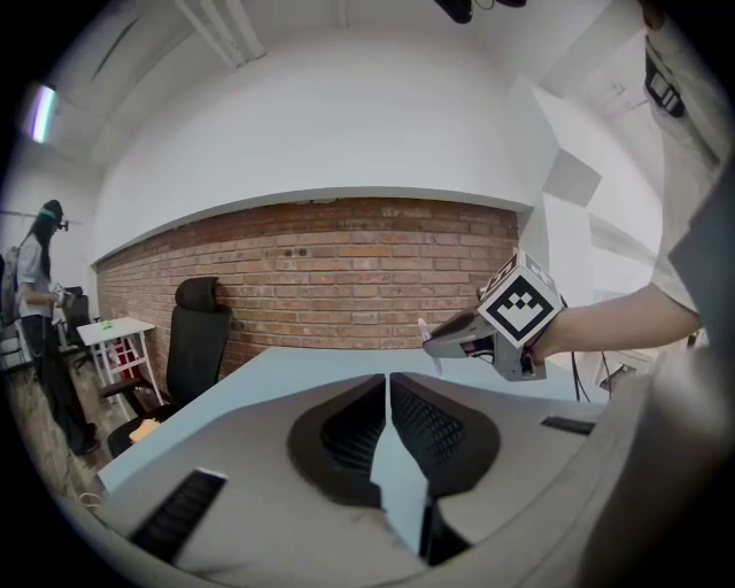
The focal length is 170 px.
the spot at (349, 149) z distance from camera - 0.561 meters
range to the spot at (225, 325) - 0.619 meters
3D distance between the spot at (312, 140) and the spot at (312, 319) - 0.770 meters
